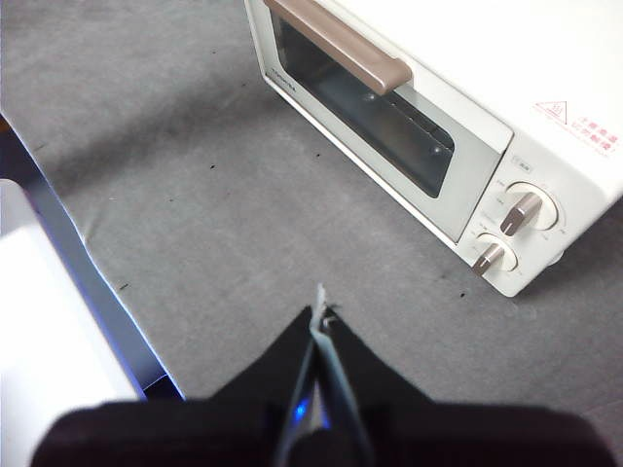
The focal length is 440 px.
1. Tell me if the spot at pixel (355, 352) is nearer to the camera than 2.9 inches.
No
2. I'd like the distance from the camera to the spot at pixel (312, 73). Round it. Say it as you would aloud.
Eighteen inches
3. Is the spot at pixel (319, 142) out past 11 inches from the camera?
Yes
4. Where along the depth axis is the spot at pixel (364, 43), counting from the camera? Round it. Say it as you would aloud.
Twelve inches
